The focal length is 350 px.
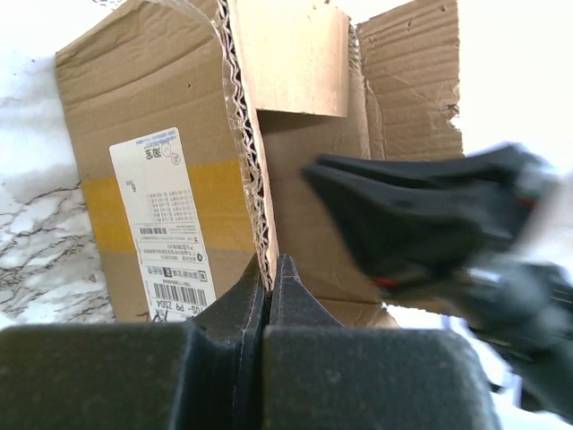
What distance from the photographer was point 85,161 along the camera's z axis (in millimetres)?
253

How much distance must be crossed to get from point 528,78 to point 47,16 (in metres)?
0.637

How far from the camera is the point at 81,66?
0.748 feet

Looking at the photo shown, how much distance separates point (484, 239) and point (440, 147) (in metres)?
0.126

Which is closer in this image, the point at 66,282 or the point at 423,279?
the point at 423,279

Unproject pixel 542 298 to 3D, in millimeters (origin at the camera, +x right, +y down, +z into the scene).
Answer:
(126, 40, 173)

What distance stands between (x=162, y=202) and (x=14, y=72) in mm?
142

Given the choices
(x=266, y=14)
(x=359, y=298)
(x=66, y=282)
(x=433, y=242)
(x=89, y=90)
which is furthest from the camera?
(x=359, y=298)

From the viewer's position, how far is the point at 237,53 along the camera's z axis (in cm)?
10.9

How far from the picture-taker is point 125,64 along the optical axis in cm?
19.7

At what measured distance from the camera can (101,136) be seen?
0.764 feet

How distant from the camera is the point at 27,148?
0.237 meters

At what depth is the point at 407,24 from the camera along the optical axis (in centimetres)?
25.1

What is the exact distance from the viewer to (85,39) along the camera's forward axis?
218 millimetres

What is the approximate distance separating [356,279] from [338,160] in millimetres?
135

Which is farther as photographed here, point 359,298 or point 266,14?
point 359,298

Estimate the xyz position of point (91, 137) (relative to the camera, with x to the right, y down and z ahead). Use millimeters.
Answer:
(-136, -56, 240)

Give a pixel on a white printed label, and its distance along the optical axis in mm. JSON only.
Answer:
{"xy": [166, 235], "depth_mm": 215}
